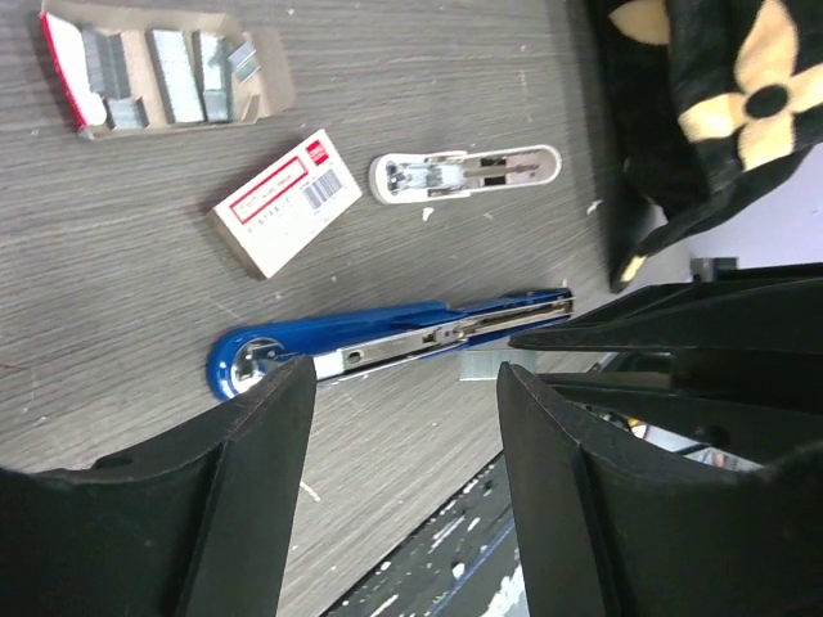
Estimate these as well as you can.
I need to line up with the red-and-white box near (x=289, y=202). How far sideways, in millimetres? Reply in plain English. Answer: For the fingers to line up with the red-and-white box near (x=289, y=202), the hand should shift 53 millimetres to the left.
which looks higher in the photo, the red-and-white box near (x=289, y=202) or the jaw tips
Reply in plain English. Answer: In the photo, the red-and-white box near (x=289, y=202) appears higher than the jaw tips.
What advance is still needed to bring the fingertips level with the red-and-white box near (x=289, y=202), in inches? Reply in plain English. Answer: The fingertips would draw level with the red-and-white box near (x=289, y=202) after a forward move of 3.9 inches.
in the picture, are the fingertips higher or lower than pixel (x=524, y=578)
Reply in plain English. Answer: In the picture, the fingertips appear higher than pixel (x=524, y=578).
